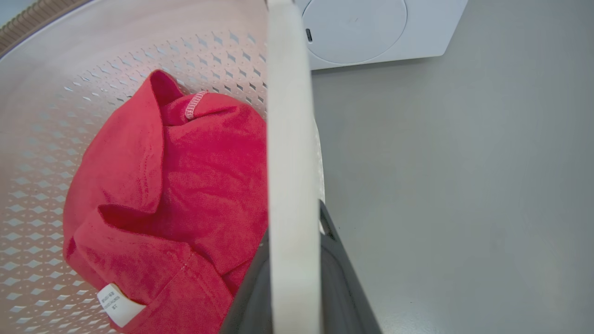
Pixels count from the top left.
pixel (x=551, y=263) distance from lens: 19.4 centimeters
